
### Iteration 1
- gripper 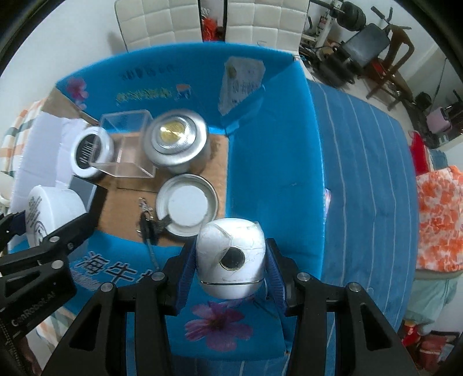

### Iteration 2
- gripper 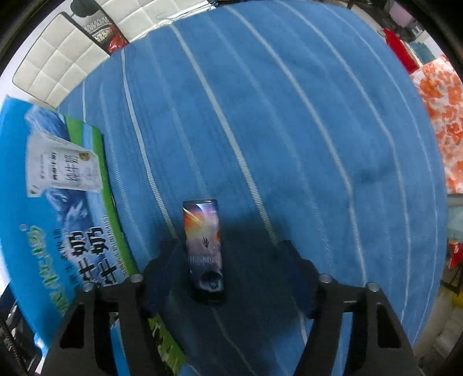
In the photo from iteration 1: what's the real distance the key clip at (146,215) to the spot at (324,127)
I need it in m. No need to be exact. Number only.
0.27
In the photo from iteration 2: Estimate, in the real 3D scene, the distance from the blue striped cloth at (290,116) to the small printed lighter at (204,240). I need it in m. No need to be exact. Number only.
0.10
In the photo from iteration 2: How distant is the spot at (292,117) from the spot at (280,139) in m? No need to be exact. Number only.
0.02
